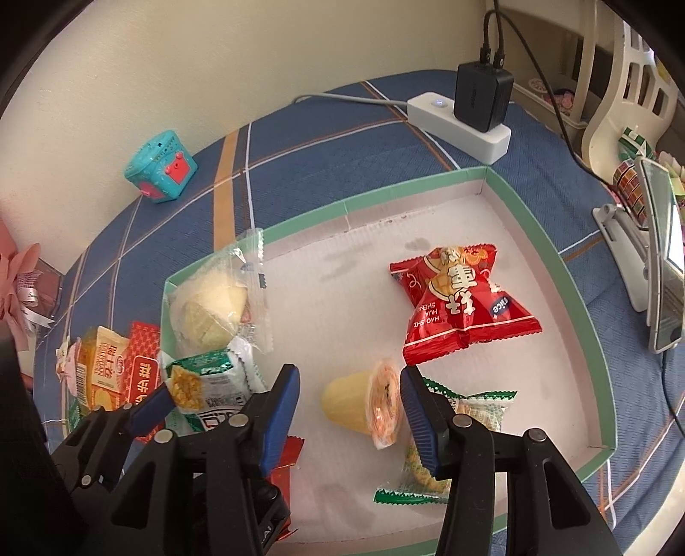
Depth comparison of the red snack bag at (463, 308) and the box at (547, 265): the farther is the box.
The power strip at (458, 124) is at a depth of 0.200 metres.
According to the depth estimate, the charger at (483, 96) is 0.153 metres from the camera.
